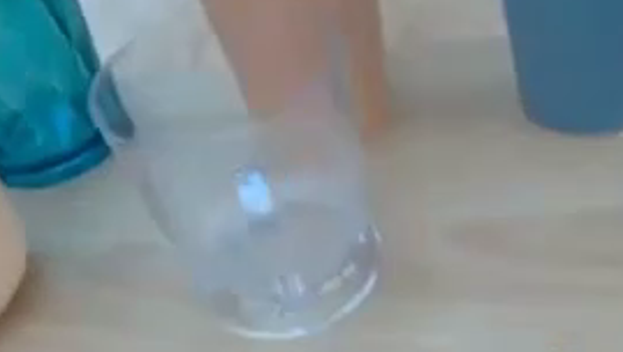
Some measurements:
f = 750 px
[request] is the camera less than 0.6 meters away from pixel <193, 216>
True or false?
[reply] True.
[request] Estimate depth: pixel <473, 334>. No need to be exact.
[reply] 0.24 meters.
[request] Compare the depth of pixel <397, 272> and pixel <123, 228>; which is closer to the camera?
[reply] Pixel <397, 272>.
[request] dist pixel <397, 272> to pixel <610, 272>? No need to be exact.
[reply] 0.08 meters.
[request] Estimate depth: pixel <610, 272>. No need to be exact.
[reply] 0.24 meters.
